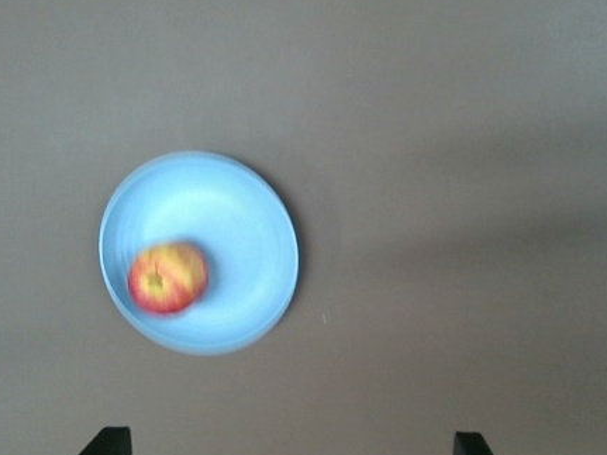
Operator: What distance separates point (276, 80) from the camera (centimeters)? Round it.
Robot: 53 cm
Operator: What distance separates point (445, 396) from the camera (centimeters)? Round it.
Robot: 57 cm
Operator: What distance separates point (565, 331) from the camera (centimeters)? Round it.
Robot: 55 cm
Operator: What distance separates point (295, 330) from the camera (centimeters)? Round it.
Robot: 57 cm
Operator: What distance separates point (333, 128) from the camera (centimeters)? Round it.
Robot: 53 cm
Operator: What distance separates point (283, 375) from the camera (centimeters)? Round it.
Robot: 59 cm
